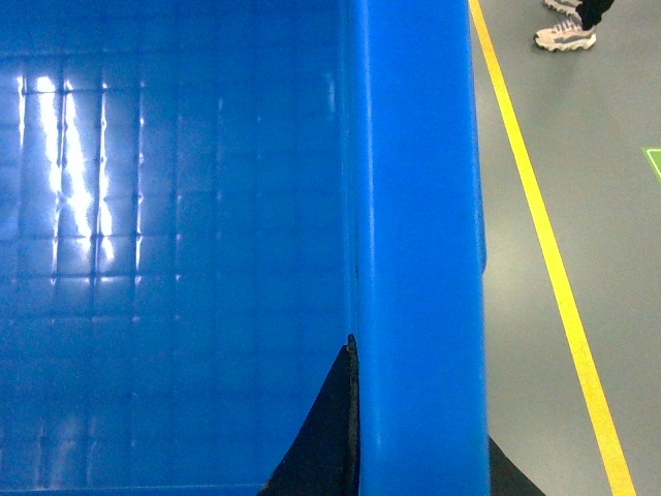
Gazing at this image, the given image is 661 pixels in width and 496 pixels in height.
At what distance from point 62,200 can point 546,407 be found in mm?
1235

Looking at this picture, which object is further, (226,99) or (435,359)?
(226,99)

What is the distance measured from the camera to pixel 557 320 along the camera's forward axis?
1218 mm

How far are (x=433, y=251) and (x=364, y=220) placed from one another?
0.012 m

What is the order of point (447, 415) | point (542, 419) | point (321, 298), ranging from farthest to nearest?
point (542, 419) > point (321, 298) > point (447, 415)

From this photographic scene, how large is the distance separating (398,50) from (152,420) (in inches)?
8.38

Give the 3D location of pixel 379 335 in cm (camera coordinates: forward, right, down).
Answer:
(6.2, 0.6, 1.2)

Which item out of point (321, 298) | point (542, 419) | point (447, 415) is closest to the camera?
point (447, 415)

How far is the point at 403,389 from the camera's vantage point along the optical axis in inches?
2.39

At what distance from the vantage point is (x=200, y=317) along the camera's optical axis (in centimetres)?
21.8

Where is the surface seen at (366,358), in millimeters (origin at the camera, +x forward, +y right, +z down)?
(63, 4, 16)

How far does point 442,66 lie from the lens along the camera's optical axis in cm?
6.6

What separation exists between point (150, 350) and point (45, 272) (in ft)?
0.245

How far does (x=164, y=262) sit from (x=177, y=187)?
42 mm

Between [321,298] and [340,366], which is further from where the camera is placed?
[321,298]

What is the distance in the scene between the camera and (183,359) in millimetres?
215

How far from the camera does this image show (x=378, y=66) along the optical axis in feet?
0.217

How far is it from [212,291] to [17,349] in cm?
11.0

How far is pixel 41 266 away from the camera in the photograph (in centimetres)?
22.6

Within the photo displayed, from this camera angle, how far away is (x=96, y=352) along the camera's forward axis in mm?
217

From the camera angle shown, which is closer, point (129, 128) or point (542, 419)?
point (129, 128)

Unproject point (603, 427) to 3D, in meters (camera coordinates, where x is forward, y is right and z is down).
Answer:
(1.115, 0.728, 0.467)

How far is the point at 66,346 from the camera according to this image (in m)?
0.218
